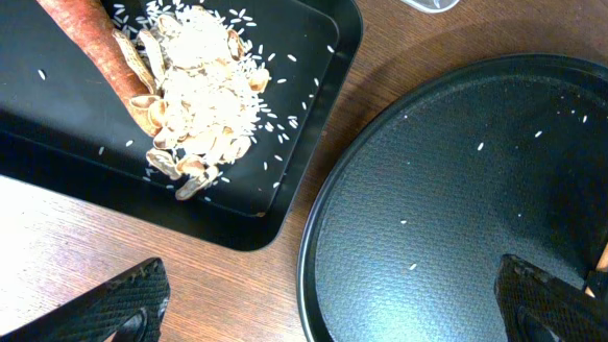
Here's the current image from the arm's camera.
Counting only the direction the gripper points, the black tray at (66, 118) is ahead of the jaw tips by 0.157 m.
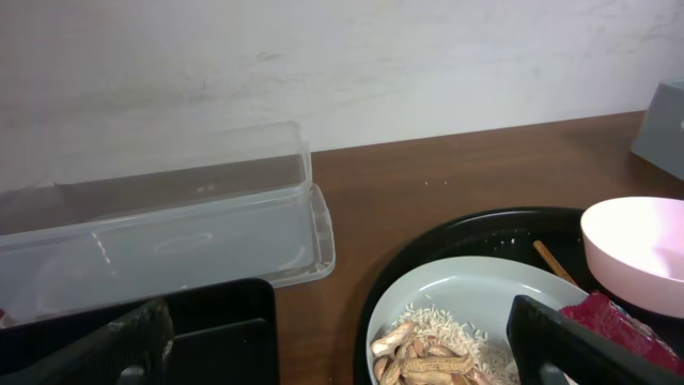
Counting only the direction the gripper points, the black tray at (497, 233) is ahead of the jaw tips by 0.248 m.
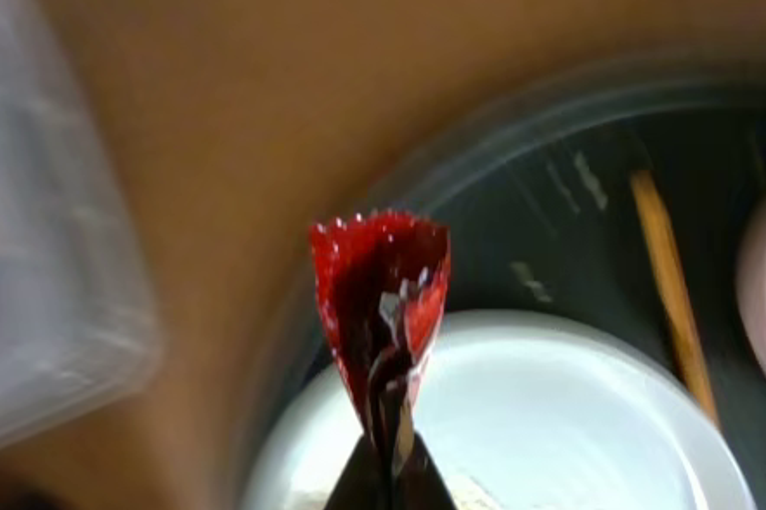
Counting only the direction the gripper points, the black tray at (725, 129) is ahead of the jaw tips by 0.136 m.
